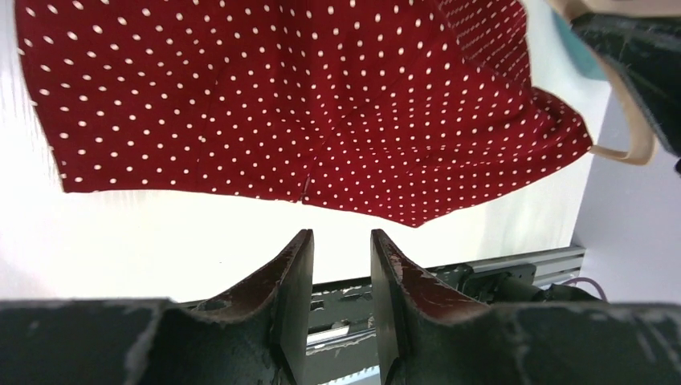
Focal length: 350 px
For the log: distance between the point at (334, 76) and the skirt at (306, 95)?
A: 1.4 cm
B: 2.8 cm
B
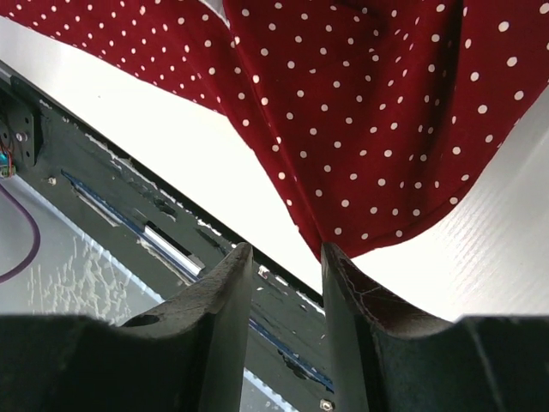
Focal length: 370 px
For the log: distance between the point at (117, 294) and the hem at (410, 233)?
A: 122.1 cm
B: 65.6 cm
C: 19.0 cm
D: 35.3 cm
D
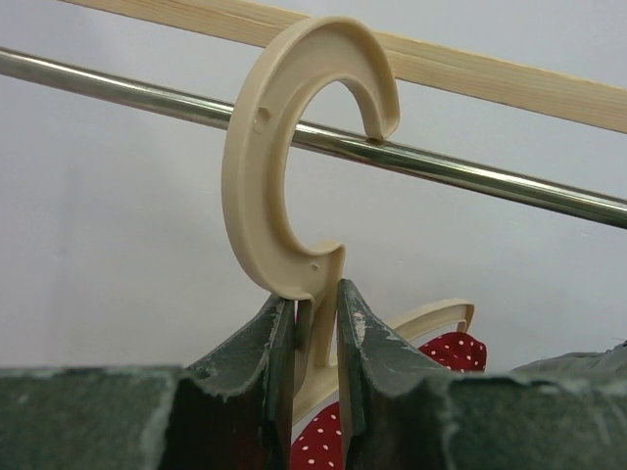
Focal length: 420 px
For the log: distance between the metal rail at (528, 191) and the wooden bar at (538, 88)?
A: 2.2 cm
B: 0.9 cm
C: 3.5 cm
D: 1.4 cm
C
